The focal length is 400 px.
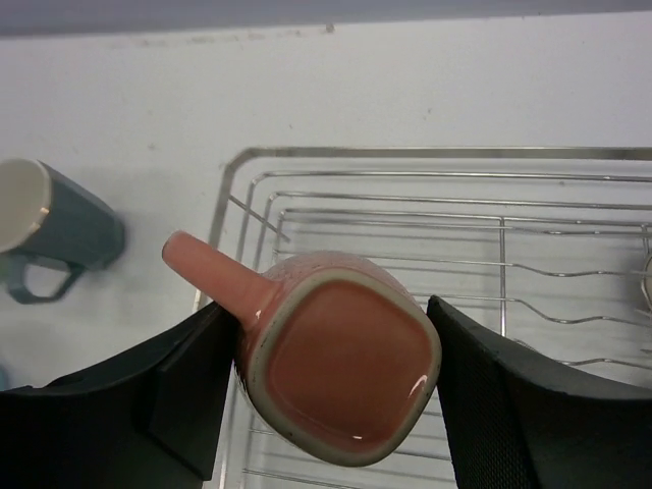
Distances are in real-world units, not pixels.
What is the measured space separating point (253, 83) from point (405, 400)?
416mm

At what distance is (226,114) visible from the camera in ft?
1.439

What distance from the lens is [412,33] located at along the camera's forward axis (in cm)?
43.1

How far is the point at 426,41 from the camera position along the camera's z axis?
425 mm

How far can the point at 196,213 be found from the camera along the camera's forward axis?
16.13 inches

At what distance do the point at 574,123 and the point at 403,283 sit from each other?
22.3 cm

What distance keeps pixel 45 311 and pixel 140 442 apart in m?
0.420

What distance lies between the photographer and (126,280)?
40.0 cm

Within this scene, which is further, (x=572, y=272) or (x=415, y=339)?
(x=572, y=272)

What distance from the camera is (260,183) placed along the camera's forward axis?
16.09 inches

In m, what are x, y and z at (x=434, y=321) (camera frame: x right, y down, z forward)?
(0.033, 0.023, 0.133)

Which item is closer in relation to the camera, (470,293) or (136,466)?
(136,466)

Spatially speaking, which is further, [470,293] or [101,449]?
[470,293]

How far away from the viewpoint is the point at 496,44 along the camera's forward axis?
1.348ft

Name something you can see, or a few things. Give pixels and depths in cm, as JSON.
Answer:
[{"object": "rack", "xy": [408, 199], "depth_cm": 37.6}, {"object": "mug", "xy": [341, 372], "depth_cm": 11.8}]

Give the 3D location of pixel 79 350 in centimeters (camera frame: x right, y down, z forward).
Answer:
(-24.8, 9.8, 38.6)

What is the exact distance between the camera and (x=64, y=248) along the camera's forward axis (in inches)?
13.17
